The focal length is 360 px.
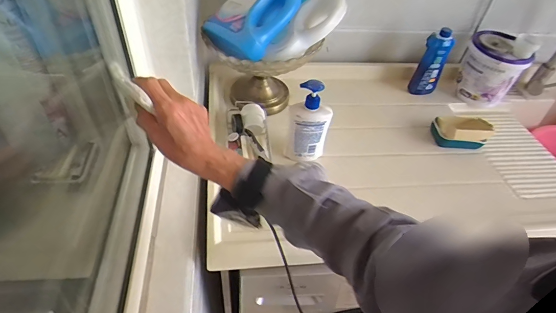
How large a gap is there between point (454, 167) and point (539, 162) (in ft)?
0.788

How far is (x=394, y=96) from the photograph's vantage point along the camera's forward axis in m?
1.031

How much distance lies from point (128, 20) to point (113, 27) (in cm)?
12.7

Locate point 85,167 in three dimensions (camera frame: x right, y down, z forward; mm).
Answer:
(-394, 22, 728)

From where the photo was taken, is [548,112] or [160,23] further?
[548,112]

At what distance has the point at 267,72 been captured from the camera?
2.540 feet

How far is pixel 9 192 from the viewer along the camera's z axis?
678 millimetres

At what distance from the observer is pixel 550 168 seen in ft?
2.947

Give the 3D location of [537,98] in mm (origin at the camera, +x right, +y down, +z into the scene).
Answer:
(824, -184, 1131)

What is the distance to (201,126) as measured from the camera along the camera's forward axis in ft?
1.540

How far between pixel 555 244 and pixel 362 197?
58.1 centimetres

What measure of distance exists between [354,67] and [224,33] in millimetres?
475

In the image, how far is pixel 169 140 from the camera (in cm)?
44.9

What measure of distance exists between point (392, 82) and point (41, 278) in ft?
3.373

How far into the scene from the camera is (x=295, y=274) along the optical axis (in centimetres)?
70.8

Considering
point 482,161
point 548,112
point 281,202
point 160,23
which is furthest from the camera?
point 548,112

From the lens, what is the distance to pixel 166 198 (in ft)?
2.282

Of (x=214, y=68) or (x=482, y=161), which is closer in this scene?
(x=482, y=161)

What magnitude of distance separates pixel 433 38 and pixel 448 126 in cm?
24.5

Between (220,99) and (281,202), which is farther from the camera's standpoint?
(220,99)

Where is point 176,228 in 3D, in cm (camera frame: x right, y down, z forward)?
(-18.9, 13.4, 66.4)

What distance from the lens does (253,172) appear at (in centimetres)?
45.7

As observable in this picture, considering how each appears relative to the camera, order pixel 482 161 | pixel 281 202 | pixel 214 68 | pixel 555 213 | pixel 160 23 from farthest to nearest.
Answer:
pixel 214 68, pixel 482 161, pixel 555 213, pixel 160 23, pixel 281 202
